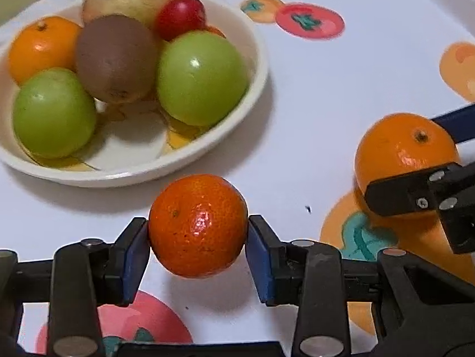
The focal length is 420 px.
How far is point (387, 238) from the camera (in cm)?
20.3
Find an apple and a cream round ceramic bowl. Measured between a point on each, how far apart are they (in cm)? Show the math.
Apple: pixel (203, 73), depth ~ 23.3 cm
Cream round ceramic bowl: pixel (127, 151), depth ~ 25.0 cm
Difference in the image plane ~ 6.3 cm
Depth difference = 25.0 - 23.3 = 1.7 cm
Distance = sqrt(difference in the image plane**2 + depth difference**2) = sqrt(6.3**2 + 1.7**2) = 6.5 cm
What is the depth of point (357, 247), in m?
0.201
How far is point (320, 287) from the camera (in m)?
0.083
